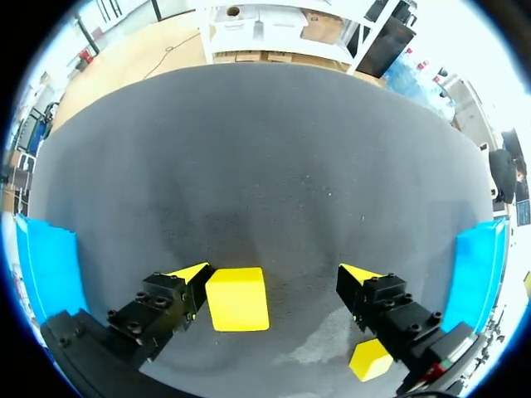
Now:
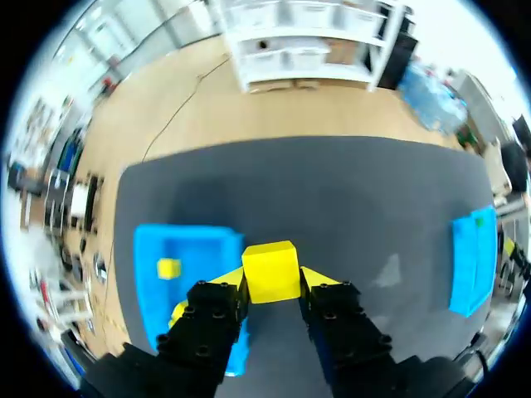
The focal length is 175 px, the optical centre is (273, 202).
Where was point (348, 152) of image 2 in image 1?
[258, 81]
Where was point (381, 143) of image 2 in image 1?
[335, 77]
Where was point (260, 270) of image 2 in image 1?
moved
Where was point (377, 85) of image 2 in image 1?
[360, 70]
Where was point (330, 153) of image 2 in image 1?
[218, 85]
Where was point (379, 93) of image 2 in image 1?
[360, 77]
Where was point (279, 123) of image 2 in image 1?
hidden
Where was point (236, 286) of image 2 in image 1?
on the gripper
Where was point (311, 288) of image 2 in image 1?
on the gripper
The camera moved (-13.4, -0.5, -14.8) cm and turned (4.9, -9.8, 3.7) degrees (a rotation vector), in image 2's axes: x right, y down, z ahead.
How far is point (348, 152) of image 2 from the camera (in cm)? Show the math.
Same point in image 1: (258, 81)
Lens distortion: too large to triangulate
Estimated depth ~ 28.9 cm
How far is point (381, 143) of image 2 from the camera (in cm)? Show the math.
Same point in image 1: (335, 77)
Lens distortion: too large to triangulate
Estimated depth ~ 28.8 cm
